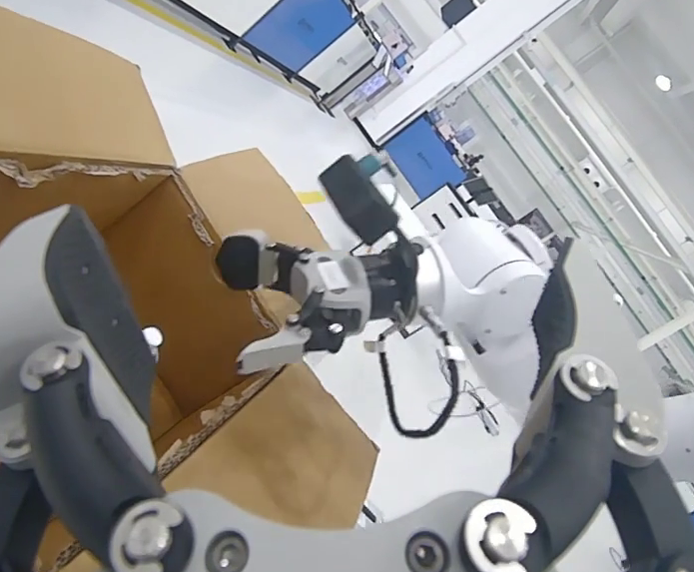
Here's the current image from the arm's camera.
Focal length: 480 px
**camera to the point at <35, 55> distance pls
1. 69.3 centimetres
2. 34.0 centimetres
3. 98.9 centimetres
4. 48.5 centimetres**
2

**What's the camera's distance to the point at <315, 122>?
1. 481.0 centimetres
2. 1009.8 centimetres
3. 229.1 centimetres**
1

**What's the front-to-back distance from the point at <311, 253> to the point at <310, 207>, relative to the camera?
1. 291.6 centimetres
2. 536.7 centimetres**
1

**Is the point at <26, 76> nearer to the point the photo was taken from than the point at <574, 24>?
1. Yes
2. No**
1

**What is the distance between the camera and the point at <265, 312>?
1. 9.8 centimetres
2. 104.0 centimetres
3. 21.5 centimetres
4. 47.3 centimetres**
4

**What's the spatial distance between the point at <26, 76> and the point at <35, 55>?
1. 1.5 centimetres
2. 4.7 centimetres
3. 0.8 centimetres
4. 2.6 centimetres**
4

